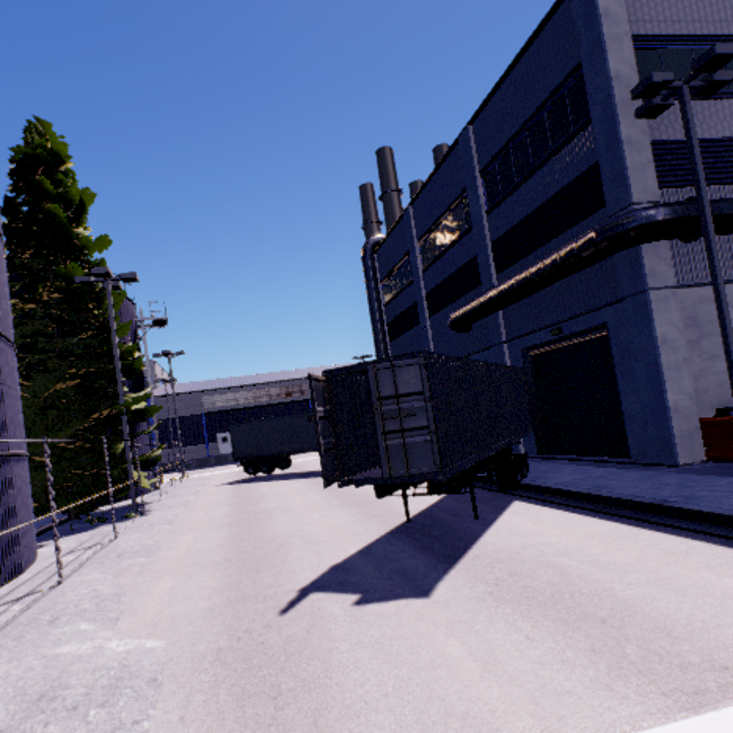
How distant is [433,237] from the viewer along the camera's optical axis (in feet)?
96.7

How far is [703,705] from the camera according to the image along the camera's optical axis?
4.11m

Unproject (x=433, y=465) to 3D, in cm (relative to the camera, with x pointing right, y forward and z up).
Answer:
(119, 922, -185)

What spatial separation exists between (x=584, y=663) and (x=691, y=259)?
1470 centimetres

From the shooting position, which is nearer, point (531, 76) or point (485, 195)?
point (531, 76)

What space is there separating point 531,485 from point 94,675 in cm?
1157

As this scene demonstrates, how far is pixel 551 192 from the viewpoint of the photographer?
19.3 metres

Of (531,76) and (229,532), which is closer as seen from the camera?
(229,532)

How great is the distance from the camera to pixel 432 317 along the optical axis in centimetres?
3049

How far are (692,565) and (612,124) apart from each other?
13422mm

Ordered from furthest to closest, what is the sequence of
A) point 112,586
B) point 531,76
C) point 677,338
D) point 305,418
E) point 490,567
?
point 305,418 > point 531,76 > point 677,338 > point 112,586 > point 490,567

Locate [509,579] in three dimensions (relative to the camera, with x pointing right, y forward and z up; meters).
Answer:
(2.09, 7.48, -3.21)

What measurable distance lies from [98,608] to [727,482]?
12.8 m

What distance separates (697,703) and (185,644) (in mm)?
5633

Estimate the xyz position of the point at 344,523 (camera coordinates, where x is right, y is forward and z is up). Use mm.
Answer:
(-633, 13173, -4249)

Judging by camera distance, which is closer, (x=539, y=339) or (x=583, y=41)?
(x=583, y=41)

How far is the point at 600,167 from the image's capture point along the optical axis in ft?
54.6

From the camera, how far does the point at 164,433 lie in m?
54.9

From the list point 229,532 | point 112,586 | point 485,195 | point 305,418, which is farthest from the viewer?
point 305,418

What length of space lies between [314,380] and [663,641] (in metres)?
6.44

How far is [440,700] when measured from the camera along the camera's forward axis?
4478 millimetres

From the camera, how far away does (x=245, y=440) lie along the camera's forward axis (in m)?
31.1

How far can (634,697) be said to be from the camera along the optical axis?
429cm
